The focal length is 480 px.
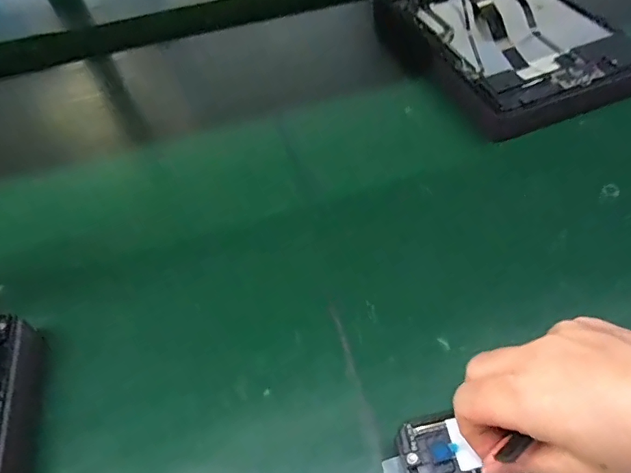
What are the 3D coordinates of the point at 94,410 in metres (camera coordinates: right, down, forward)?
(-0.126, 0.101, 0.285)

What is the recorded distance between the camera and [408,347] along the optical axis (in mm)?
268

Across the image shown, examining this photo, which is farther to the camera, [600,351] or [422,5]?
[422,5]

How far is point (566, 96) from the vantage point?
366 millimetres

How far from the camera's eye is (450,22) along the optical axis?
45.9 centimetres

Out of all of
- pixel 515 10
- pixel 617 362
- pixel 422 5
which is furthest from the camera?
pixel 422 5

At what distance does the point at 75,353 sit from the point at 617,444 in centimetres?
29.4

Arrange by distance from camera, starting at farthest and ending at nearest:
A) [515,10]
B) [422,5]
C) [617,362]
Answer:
[422,5]
[515,10]
[617,362]

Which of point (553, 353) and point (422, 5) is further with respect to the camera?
point (422, 5)

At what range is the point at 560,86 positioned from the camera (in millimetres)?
369

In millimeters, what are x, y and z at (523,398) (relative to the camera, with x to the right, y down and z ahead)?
(74, 58, 161)

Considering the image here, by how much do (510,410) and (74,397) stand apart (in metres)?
0.244

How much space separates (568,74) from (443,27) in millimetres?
129

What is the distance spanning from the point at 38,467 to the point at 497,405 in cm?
23.0

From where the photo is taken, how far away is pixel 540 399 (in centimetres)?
15.7

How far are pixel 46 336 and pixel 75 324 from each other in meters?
0.018

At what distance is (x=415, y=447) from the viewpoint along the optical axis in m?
0.208

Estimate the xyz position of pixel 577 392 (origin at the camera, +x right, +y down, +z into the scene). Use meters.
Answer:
(0.089, 0.053, 0.152)

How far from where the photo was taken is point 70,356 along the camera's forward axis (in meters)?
0.305

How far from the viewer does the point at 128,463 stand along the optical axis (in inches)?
10.46

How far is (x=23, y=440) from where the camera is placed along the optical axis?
252mm

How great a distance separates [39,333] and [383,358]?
206 mm
